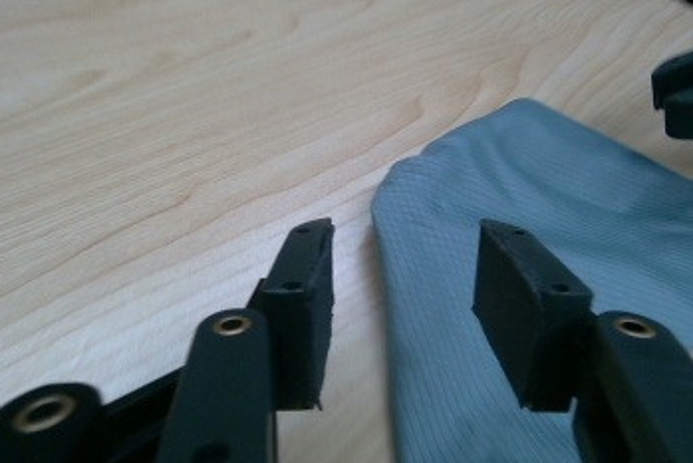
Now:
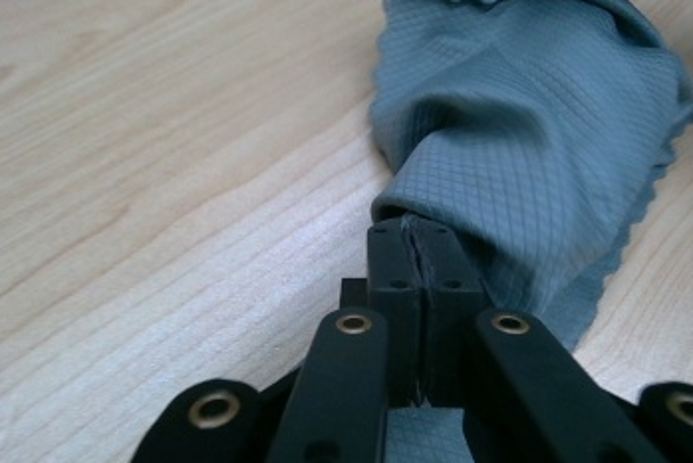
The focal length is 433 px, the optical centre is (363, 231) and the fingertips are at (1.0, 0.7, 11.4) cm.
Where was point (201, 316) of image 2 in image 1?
[245, 289]
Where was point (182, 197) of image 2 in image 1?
[236, 193]
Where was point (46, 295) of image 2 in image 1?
[119, 255]
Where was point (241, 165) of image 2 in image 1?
[286, 175]
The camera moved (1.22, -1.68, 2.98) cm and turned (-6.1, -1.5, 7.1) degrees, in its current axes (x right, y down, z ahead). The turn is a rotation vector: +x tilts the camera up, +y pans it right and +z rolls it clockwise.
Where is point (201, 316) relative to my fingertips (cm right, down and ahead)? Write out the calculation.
Match in image 1: (245, 289)
Lens distortion: small
Without the rotation = (245, 289) rotated by (6.1, 1.5, -7.1) degrees = (263, 256)
Parallax in x = 263 - 201 = 62 px
Pixels from centre = 263 - 363 = -100 px
Depth = (focal length × move right - pixels from centre × move ahead) / parallax = (433 × 1.22 - (-100) × 2.98) / 62 = (528.26 - (-298)) / 62 = 826.26 / 62 = 13.3 cm
Right of the camera = (x - centre x) × depth / focal length = (201 - 363) × 13.3 / 433 = -5.0 cm
Down from the camera = (y - centre y) × depth / focal length = (316 - 231) × 13.3 / 433 = 2.6 cm
Offset = (right, down, depth) - fingertips = (-5.0, 2.6, 13.3) - (1.0, 0.7, 11.4) = (-6.0, 1.9, 1.9) cm
Is that point where the fingertips would close? no
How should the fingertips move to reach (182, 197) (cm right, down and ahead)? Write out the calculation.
Match in image 1: (236, 193)
Lens distortion: small
Without the rotation = (236, 193) rotated by (6.1, 1.5, -7.1) degrees = (240, 162)
Parallax in x = 240 - 182 = 58 px
Pixels from centre = 240 - 363 = -123 px
Depth = (focal length × move right - pixels from centre × move ahead) / parallax = (433 × 1.22 - (-123) × 2.98) / 58 = (528.26 - (-366.54)) / 58 = 894.8 / 58 = 15.4 cm
Right of the camera = (x - centre x) × depth / focal length = (182 - 363) × 15.4 / 433 = -6.4 cm
Down from the camera = (y - centre y) × depth / focal length = (197 - 231) × 15.4 / 433 = -1.2 cm
Offset = (right, down, depth) - fingertips = (-6.4, -1.2, 15.4) - (1.0, 0.7, 11.4) = (-7.4, -1.9, 4.0) cm
Is that point where the fingertips would close? no
